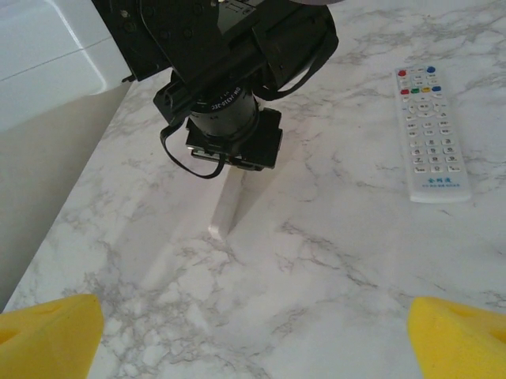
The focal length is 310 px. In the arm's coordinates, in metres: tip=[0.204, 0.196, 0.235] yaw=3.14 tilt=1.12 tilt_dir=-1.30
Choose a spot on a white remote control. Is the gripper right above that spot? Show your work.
White remote control: at (431, 148)
Spot straight below the gripper: (389, 375)
Gap right in the picture ≈ 0.088 m
Gap up in the picture ≈ 0.184 m
Picture right, in the arm's axes = (cos(yaw), sin(yaw)) = (cos(3.14), sin(3.14)) = (-1.000, 0.002)
Picture up, in the arm's axes = (-sin(yaw), cos(yaw)) = (-0.002, -1.000)
Move = gap right * picture right + gap up * picture up = 0.088 * (-1.000, 0.002) + 0.184 * (-0.002, -1.000) = (-0.088, -0.184) m
Goal = tip + move = (0.204, 0.196) + (-0.088, -0.184) = (0.116, 0.012) m
Distance to move = sqrt((-0.088)^2 + (-0.184)^2) = 0.204 m
Lined up (within 0.02 m)? 0.204 >= 0.02, so no
